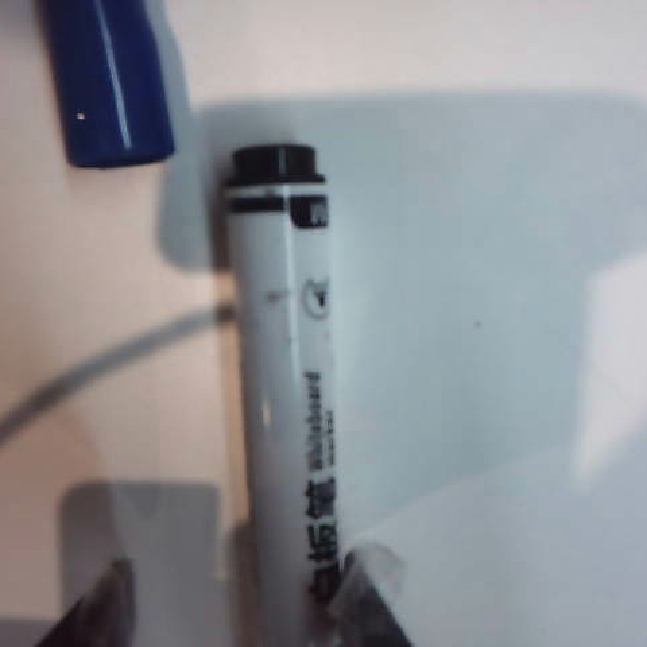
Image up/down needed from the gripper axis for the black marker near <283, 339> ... Up.
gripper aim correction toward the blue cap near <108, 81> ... 2 centimeters to the left; 6 centimeters up.
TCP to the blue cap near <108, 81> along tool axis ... 3 centimeters.
